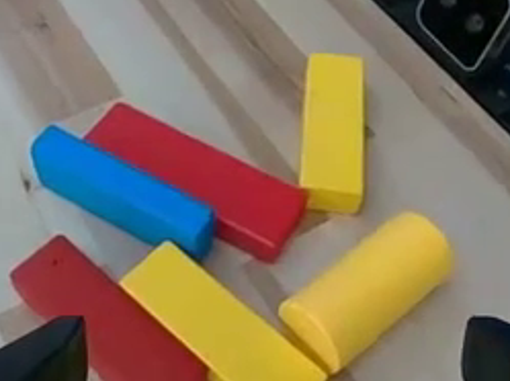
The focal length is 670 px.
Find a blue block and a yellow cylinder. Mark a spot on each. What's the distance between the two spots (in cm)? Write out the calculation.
Blue block: pixel (82, 173), depth ≈ 24.8 cm
Yellow cylinder: pixel (365, 293), depth ≈ 22.1 cm
Offset across the image ≈ 10.8 cm
Depth offset = 24.8 - 22.1 = 2.7 cm
Distance = √(offset across the image² + depth offset²) = √(10.8² + 2.7²) = 11.1 cm
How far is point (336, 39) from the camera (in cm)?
32.1
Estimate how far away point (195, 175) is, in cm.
25.9
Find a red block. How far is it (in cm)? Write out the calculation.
Location: (257, 203)
Edge pixels: (91, 129), (293, 230)
Apparent span = √((293 - 91)² + (230 - 129)²) = 226 px
Actual span ≈ 9.1 cm
Depth = focal length · actual span / apparent span = 670 · 9.1 / 226 = 27.0 cm
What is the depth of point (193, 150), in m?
0.265
